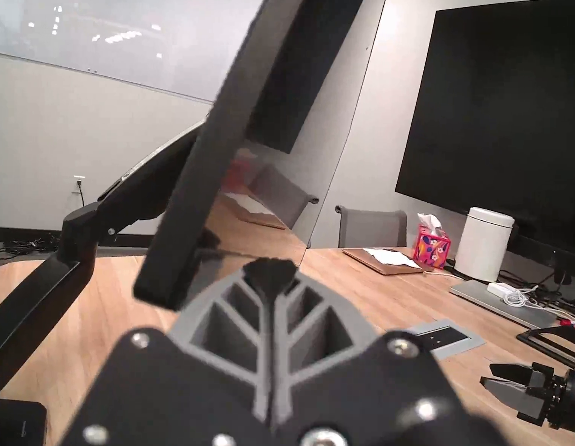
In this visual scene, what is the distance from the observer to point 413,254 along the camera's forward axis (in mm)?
1572

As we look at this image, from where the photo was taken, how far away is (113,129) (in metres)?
2.346

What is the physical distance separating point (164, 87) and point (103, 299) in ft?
6.937

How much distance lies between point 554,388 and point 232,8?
2.853 meters

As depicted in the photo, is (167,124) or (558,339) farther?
(167,124)

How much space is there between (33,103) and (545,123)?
2695 millimetres

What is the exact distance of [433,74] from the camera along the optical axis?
1.706 meters

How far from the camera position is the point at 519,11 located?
1363mm

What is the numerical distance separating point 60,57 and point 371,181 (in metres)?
2.072

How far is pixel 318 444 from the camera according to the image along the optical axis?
0.061 meters

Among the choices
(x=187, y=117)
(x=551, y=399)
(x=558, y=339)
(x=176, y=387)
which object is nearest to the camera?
(x=176, y=387)

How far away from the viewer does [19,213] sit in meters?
2.185

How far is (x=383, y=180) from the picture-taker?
82.25 inches

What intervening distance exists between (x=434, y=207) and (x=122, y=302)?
1542 millimetres

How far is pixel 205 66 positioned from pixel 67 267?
2.480 metres

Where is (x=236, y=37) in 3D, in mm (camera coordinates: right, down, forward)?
(-377, -1399, 2606)

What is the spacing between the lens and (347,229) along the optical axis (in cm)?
153.0

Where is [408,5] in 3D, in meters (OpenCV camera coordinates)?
(0.724, -1.255, 1.960)

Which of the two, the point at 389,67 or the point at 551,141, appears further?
the point at 389,67

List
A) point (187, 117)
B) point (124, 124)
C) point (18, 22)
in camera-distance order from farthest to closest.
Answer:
point (187, 117) → point (124, 124) → point (18, 22)

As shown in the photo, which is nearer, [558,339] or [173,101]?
[558,339]

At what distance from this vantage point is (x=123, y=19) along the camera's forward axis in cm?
213.2

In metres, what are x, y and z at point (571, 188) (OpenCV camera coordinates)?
(1.042, -0.105, 1.254)
